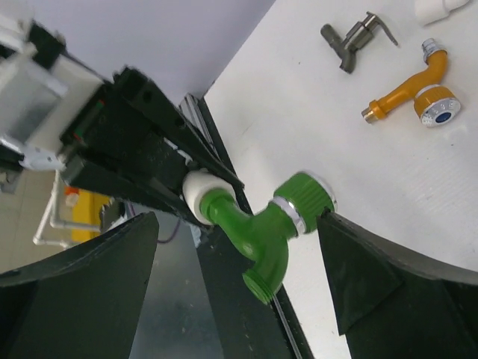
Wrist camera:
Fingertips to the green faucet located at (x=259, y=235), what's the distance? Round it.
About 3 cm
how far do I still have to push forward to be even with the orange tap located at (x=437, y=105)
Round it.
About 17 cm
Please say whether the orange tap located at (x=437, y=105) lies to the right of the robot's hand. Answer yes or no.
Yes
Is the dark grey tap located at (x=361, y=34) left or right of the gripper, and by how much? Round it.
Right: 17 cm
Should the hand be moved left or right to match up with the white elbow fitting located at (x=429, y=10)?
Right
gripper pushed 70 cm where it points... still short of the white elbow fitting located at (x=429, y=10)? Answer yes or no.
No
